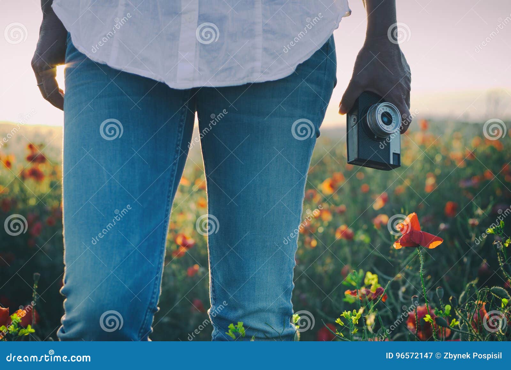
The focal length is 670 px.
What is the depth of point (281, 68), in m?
0.792
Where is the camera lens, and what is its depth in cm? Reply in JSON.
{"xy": [383, 119], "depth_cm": 89.7}
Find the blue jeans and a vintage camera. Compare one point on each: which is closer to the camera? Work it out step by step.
Blue jeans: pixel (148, 180), depth ≈ 77.5 cm
Vintage camera: pixel (373, 133), depth ≈ 91.0 cm
Compare the depths: 77.5 < 91.0
Answer: blue jeans
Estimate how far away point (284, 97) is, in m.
0.809
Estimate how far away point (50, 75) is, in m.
0.904
